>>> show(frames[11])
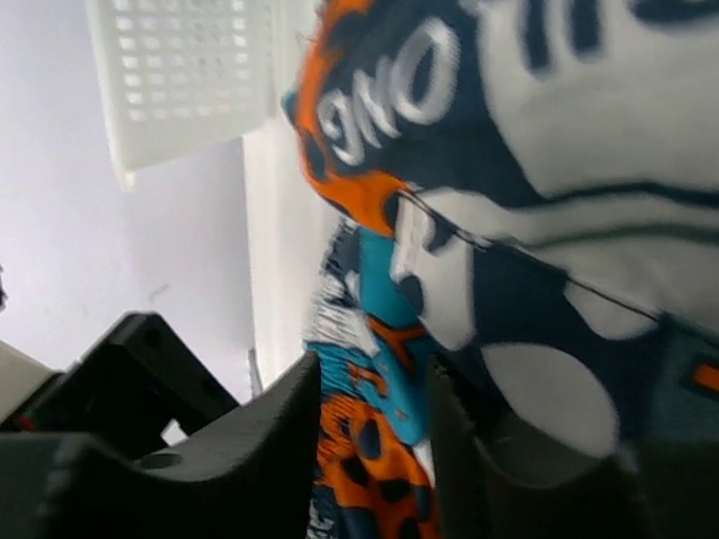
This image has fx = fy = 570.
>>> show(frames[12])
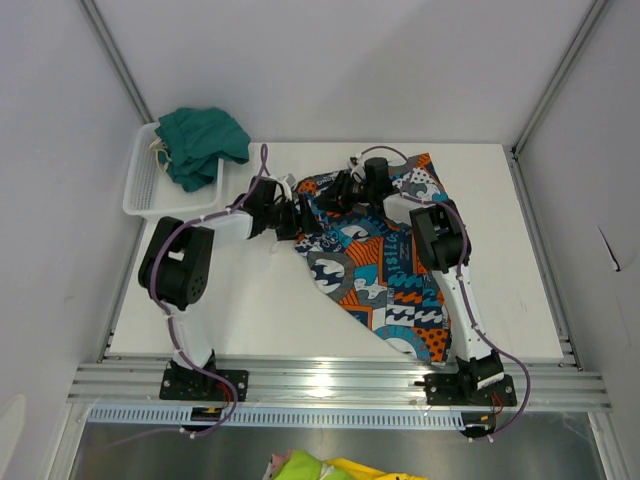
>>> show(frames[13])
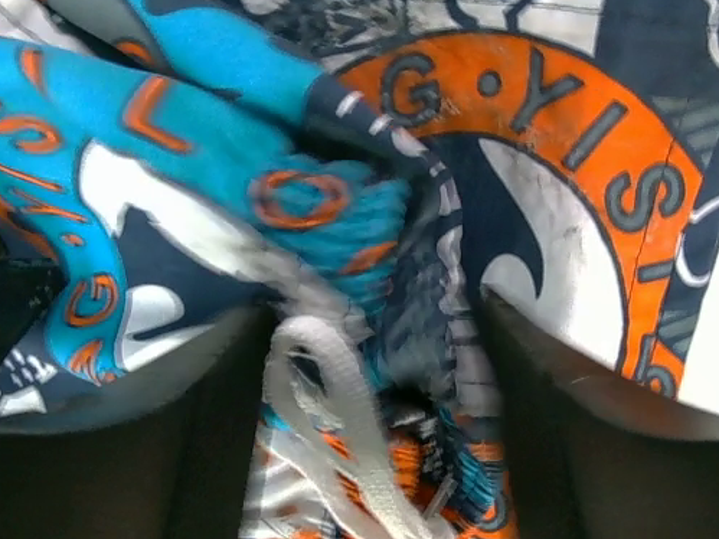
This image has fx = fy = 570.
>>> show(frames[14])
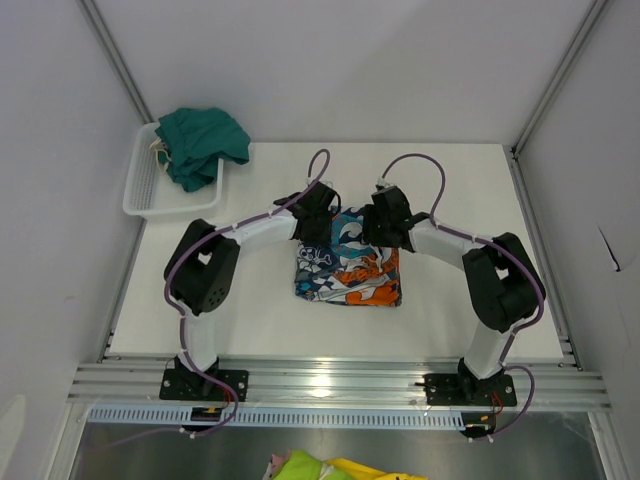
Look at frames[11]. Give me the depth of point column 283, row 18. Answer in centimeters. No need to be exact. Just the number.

36

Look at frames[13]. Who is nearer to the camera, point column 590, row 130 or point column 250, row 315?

point column 250, row 315

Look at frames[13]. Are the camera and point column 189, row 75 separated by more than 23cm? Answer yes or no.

No

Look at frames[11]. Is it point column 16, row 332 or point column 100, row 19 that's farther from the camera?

point column 16, row 332

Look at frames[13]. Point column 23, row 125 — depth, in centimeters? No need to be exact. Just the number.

14

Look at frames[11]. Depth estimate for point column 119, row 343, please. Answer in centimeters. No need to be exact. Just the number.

23

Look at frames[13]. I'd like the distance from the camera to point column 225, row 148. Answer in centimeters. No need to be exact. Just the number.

13

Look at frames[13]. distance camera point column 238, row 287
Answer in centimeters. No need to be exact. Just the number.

14

